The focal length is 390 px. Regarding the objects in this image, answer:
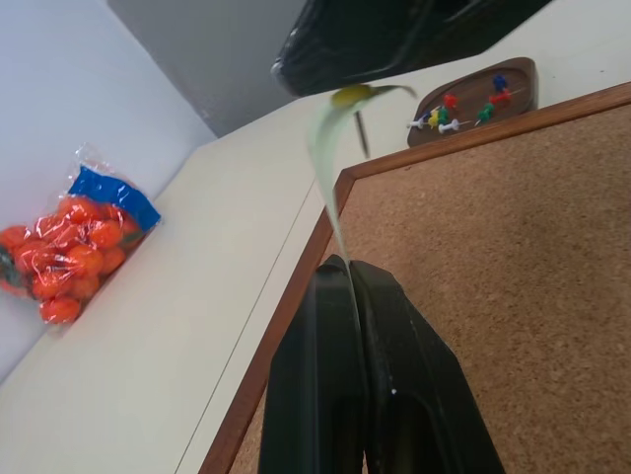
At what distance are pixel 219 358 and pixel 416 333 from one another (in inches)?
8.96

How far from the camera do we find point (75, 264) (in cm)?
47.7

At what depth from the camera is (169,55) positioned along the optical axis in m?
0.728

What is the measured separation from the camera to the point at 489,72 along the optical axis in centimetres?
29.0

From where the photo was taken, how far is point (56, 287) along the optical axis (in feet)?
1.508

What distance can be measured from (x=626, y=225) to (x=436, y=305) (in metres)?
0.083

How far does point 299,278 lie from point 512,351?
14.1 cm

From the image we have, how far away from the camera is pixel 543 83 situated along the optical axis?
0.275 metres

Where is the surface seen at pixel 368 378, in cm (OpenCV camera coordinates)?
(0.8, 2.2, 6.2)

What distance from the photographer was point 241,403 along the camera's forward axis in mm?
208

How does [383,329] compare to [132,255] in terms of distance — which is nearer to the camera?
[383,329]

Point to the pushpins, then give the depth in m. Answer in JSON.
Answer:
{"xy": [450, 101], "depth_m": 0.291}

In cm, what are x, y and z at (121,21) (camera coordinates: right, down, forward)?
(-35.4, -40.3, 69.7)

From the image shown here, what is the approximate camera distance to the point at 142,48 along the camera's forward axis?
0.730m

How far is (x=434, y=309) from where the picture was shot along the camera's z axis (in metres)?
0.180

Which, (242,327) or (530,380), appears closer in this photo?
(530,380)

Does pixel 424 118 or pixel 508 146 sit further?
pixel 424 118

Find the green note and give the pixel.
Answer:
[329, 164]

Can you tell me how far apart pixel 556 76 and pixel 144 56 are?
717mm
